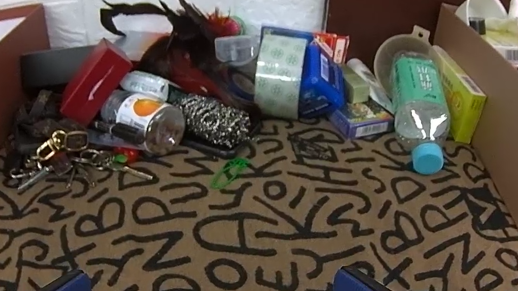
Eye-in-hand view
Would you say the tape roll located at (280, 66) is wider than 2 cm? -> Yes.
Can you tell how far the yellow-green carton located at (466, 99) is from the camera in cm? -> Around 33.9 cm.
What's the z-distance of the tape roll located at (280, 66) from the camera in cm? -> Around 35.4 cm.
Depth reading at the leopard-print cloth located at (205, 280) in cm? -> Around 25.6 cm.
